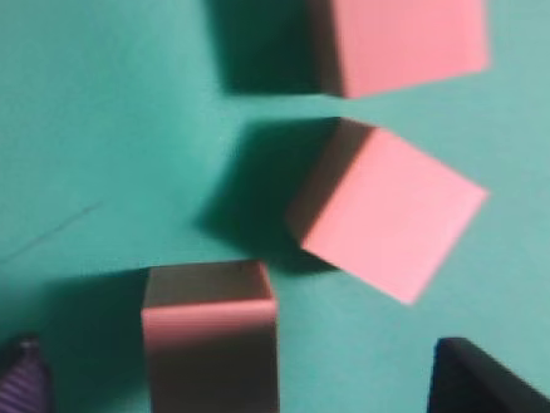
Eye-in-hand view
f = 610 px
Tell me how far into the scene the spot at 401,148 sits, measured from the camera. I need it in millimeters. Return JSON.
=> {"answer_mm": 143}
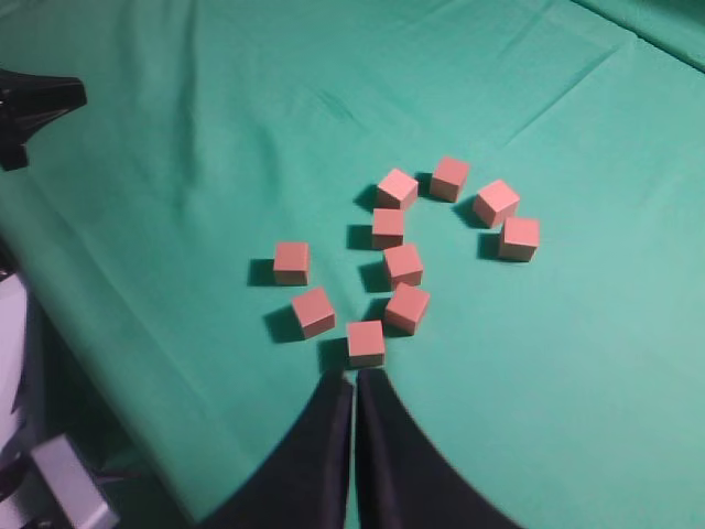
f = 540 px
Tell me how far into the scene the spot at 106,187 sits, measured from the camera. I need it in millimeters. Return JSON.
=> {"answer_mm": 602}
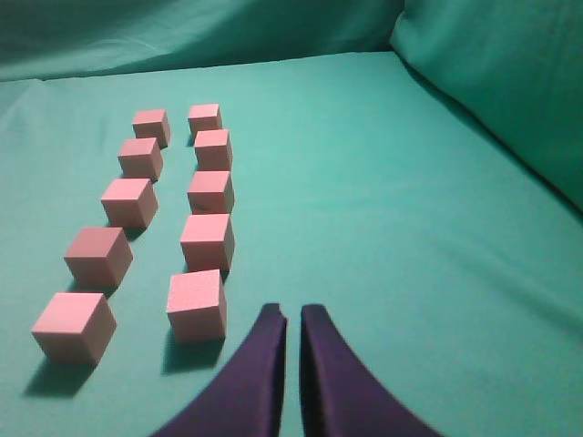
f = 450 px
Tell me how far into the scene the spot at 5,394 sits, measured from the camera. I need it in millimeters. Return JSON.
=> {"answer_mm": 250}
